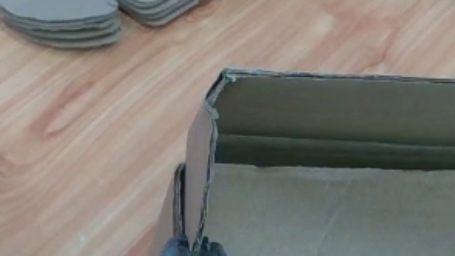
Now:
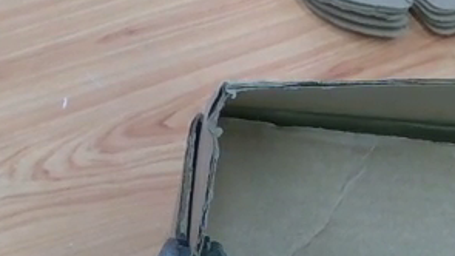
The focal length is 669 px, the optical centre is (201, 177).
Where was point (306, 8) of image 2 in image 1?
[20, 39]
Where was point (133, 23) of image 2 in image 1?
out of view
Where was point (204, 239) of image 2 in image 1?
on the gripper
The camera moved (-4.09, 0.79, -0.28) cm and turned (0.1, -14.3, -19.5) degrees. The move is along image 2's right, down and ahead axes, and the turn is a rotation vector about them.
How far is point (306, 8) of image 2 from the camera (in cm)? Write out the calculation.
Same point in image 1: (20, 39)
Lens distortion: small
With the camera's turn undone = (20, 39) rotated by (-0.1, 14.3, 19.5) degrees = (242, 20)
Shift in x = 242 - 306 = -64 px
Pixels from centre = 242 - 201 = 41 px
Depth = (focal length * move right - pixels from centre * move ahead) / shift = (669 * (-4.09) - 41 * (-0.28)) / (-64) = (-2736.21 - (-11.48)) / (-64) = -2724.73 / (-64) = 42.6 cm
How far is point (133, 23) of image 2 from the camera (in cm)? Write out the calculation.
Same point in image 1: out of view, so can't triangulate
Depth by eye ≈ 40.9 cm
